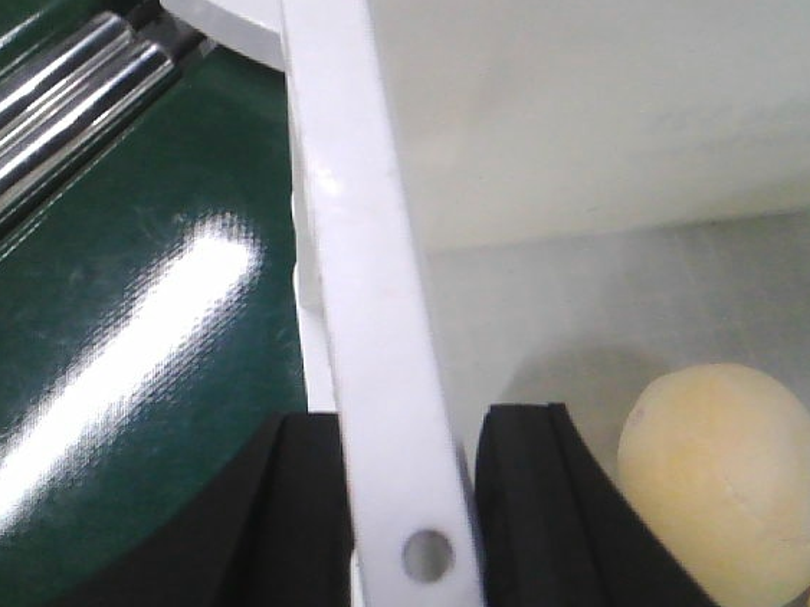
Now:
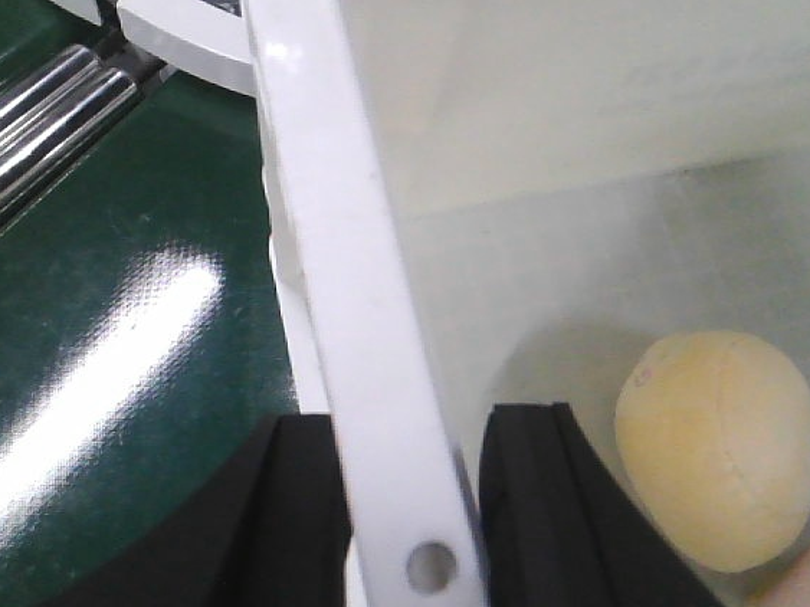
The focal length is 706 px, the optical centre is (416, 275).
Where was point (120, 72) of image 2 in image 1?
[154, 46]
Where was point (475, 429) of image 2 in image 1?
hidden
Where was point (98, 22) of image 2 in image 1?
out of view
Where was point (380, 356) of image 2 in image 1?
moved
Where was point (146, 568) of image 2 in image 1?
on the gripper
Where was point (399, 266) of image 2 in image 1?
moved
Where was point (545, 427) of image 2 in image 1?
on the gripper
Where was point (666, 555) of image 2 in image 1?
on the gripper
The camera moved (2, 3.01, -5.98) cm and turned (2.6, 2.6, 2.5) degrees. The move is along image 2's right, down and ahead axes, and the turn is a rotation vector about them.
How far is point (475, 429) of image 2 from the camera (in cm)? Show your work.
Same point in image 1: hidden, so can't triangulate
Depth ≈ 29.4 cm
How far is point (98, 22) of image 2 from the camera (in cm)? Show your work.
Same point in image 1: out of view, so can't triangulate
Depth ≈ 47.4 cm
